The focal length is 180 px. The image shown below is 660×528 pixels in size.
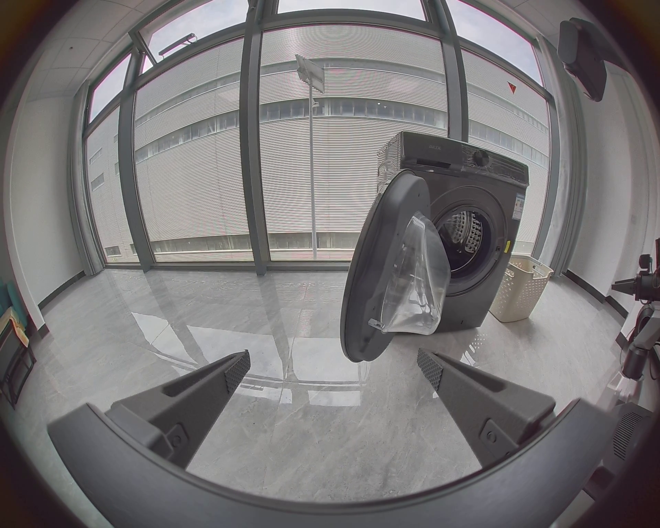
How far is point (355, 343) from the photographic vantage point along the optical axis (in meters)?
0.27

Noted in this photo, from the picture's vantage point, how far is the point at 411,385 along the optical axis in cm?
55.7

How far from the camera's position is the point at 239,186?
3.926 ft

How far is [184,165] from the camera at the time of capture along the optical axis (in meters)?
1.11

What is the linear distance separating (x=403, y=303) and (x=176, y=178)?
187.4 centimetres

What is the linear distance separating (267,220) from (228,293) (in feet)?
2.05

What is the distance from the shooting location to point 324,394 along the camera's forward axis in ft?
1.81

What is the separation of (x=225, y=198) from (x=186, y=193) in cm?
41.4

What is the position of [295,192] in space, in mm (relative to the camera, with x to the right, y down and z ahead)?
(-252, -526, 1253)

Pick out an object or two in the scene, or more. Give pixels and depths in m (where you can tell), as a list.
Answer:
- pale ribbed building (206, 172): 1.146 m
- lamp post (311, 73)

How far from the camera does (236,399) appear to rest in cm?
50.3

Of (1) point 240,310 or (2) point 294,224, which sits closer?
(1) point 240,310

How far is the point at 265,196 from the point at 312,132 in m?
0.58

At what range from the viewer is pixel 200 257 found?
1.49 metres

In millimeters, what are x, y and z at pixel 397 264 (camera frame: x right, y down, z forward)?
(113, 2, 288)

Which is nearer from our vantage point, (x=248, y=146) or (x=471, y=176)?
(x=471, y=176)

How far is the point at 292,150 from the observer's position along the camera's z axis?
3.671ft

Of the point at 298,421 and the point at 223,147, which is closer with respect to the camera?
the point at 298,421
